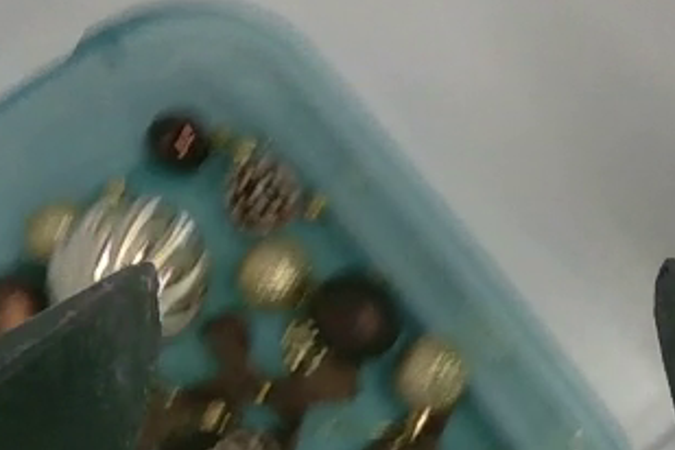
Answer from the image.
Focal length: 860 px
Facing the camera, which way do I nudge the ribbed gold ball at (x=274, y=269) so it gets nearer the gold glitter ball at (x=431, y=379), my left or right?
left
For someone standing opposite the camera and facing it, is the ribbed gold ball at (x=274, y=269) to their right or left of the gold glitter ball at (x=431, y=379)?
right
